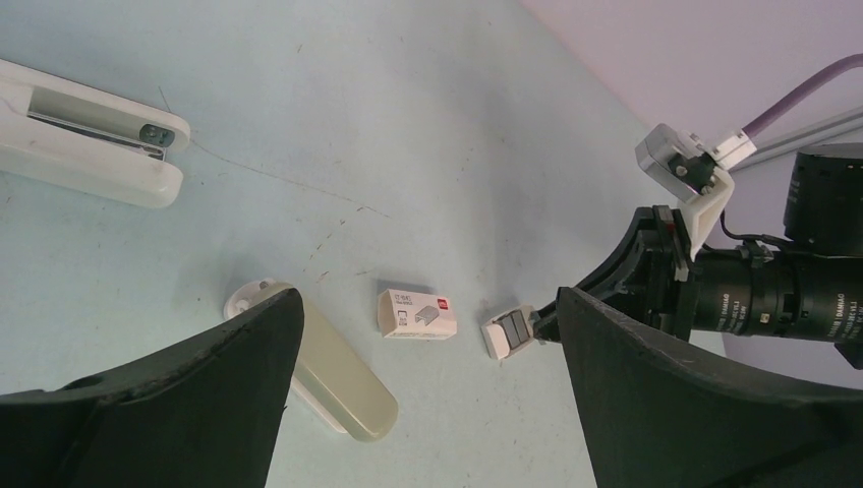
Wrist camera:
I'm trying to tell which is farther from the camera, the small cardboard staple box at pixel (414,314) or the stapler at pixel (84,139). small cardboard staple box
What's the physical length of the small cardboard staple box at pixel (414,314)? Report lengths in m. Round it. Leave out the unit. 0.06
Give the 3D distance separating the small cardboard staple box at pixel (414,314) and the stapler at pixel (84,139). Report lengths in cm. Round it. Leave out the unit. 20
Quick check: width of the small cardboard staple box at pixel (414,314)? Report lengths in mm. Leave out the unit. 31
